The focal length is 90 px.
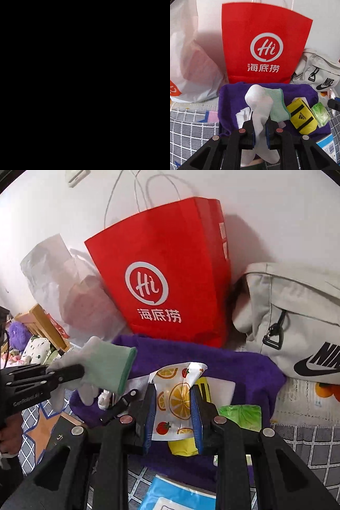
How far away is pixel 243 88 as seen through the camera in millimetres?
269

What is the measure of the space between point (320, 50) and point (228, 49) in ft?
1.462

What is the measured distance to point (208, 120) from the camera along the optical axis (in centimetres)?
21.0

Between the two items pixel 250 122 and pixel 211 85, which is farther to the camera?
pixel 211 85

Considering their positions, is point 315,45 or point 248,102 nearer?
point 248,102

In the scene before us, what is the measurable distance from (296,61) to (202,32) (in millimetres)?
348

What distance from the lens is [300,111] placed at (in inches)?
8.32

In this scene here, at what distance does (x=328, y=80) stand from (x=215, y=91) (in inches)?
18.22

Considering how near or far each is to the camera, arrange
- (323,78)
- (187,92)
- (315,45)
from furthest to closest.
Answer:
(315,45) > (323,78) > (187,92)

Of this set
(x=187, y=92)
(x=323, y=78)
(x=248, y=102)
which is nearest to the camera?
(x=248, y=102)

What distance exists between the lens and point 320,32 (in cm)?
25.8

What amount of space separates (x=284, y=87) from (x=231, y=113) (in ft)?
0.642

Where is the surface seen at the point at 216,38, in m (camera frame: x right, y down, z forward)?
(-0.141, -0.171, 0.254)

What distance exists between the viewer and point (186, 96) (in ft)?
0.605

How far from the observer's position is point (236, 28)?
162 millimetres

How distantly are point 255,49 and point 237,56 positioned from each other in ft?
0.174

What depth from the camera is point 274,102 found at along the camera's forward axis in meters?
0.156

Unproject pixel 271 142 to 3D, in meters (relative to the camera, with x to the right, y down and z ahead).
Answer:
(0.014, 0.051, 0.063)

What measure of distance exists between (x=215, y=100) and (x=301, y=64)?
13.40 inches

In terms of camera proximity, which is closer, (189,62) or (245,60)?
(189,62)

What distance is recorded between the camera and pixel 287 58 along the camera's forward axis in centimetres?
23.0

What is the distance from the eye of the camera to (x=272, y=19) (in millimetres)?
150

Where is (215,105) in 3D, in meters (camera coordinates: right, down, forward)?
(-0.126, 0.064, 0.247)
